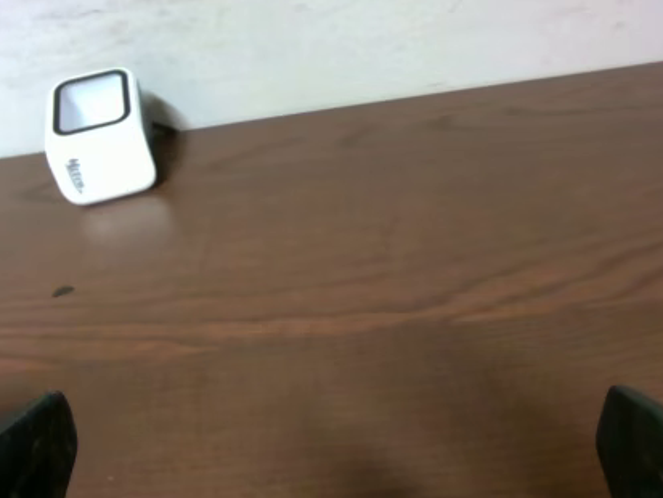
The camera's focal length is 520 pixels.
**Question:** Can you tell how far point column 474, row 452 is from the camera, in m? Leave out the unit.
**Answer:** 0.238

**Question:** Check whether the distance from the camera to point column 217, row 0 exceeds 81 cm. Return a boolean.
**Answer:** false

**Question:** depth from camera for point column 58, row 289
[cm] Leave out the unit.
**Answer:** 38.8

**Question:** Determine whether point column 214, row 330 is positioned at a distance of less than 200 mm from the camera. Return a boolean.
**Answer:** false

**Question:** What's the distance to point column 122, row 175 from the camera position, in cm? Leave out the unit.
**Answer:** 47.1

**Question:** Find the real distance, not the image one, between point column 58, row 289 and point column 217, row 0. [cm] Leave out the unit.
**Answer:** 32.0

